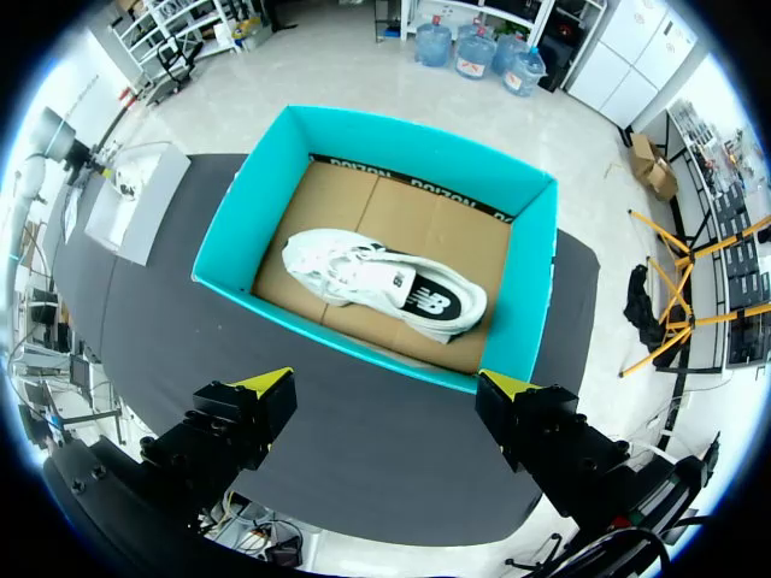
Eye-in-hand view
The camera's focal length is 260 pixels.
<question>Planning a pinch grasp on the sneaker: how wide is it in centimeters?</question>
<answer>7.3 centimetres</answer>
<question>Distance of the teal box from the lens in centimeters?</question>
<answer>32.9 centimetres</answer>
